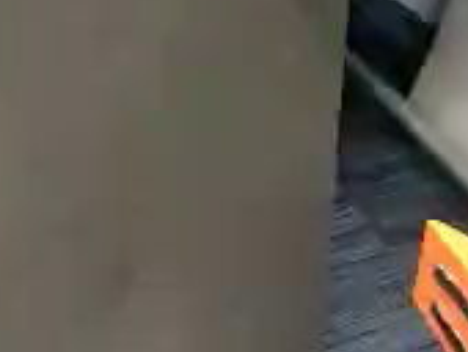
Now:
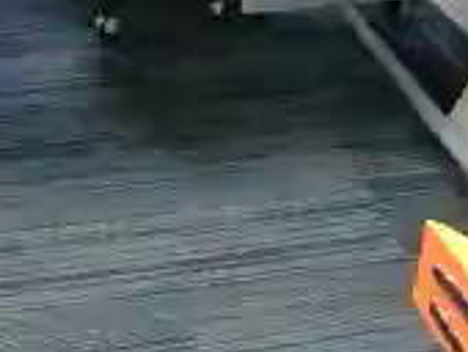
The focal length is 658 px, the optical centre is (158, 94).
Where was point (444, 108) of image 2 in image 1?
[402, 91]
